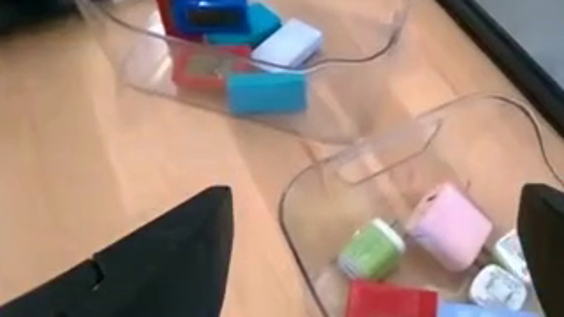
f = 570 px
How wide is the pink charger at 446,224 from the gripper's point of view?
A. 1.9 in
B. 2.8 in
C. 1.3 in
A
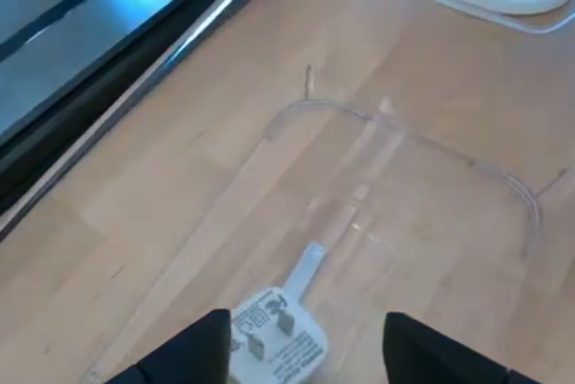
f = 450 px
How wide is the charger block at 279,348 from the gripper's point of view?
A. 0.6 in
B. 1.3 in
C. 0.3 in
B
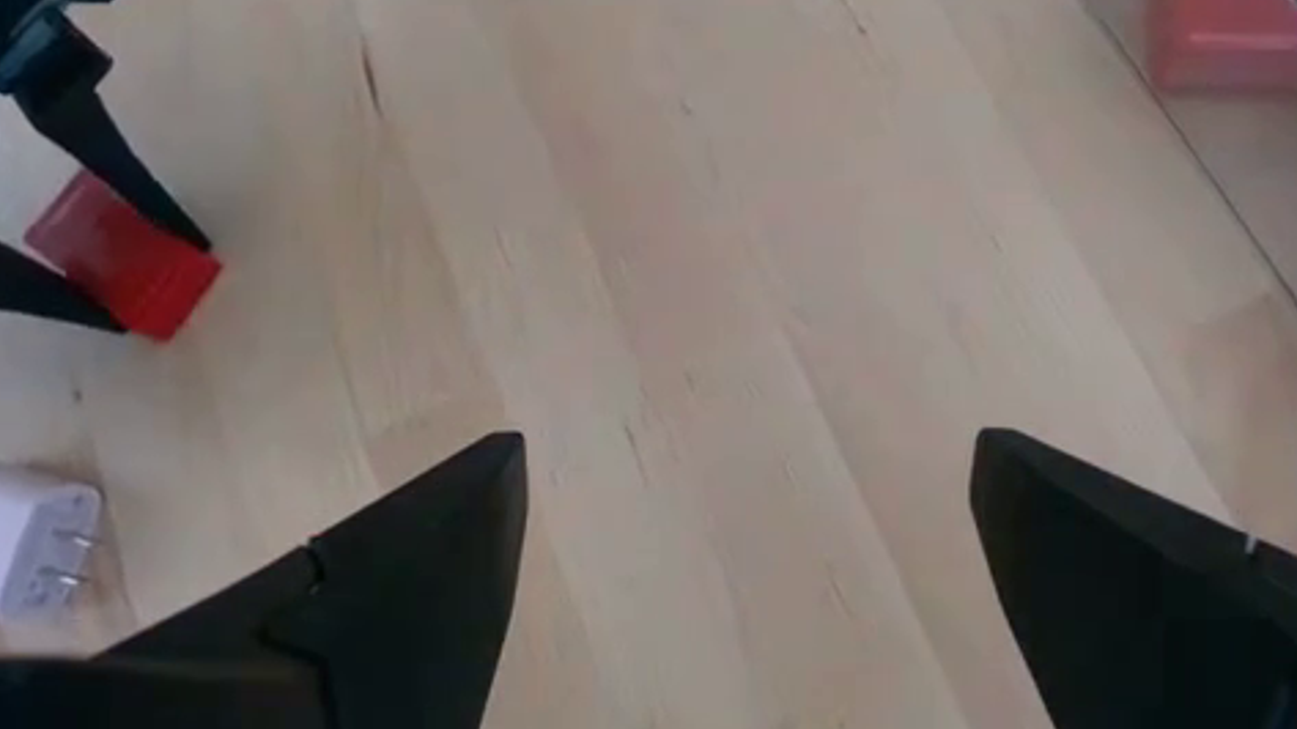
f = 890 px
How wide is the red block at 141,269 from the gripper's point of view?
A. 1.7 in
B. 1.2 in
B
